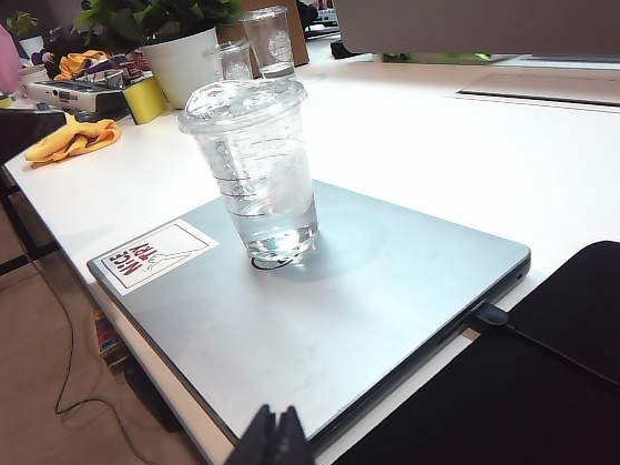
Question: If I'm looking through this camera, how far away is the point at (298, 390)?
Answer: 28.0 cm

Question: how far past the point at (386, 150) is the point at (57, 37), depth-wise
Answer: 105.0 cm

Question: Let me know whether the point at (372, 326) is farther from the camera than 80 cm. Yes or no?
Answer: no

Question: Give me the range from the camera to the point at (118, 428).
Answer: 129.4 cm

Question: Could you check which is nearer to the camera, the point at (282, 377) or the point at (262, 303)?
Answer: the point at (282, 377)

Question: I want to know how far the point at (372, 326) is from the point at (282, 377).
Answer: 6.2 cm

